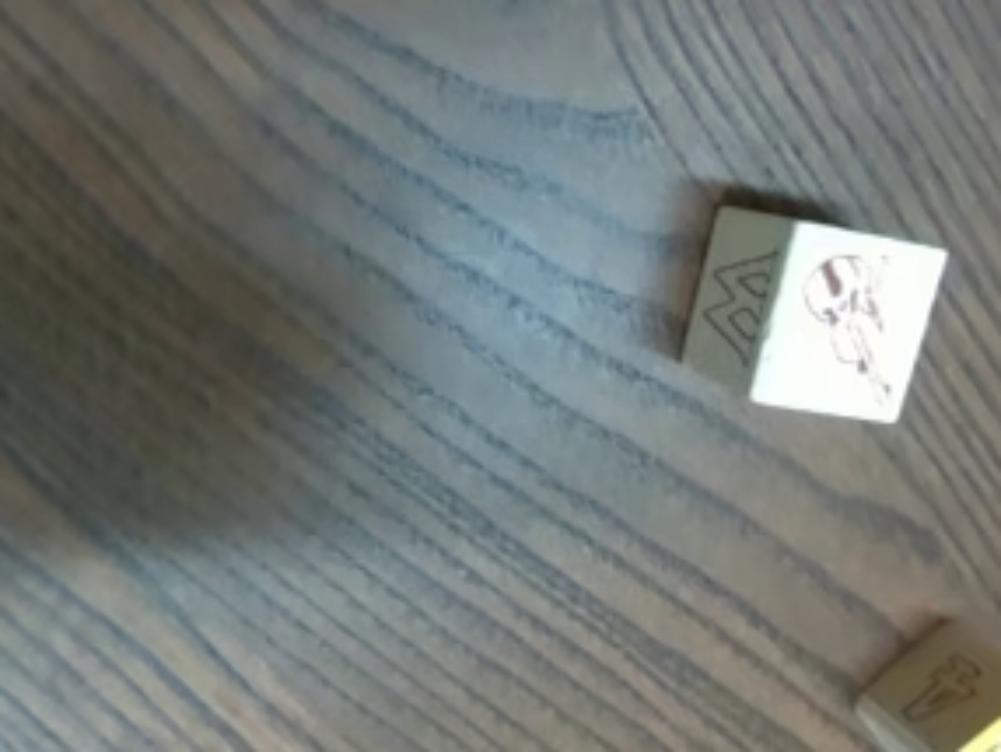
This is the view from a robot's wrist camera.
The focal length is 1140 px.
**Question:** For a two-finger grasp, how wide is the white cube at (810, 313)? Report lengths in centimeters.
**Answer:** Around 3.8 centimeters.

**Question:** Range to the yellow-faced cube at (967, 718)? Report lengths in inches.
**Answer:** Around 9.0 inches.

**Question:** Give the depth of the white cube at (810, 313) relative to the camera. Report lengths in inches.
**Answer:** Around 7.4 inches.

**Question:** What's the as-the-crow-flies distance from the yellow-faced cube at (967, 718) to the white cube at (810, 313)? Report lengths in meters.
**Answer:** Around 0.097 meters.

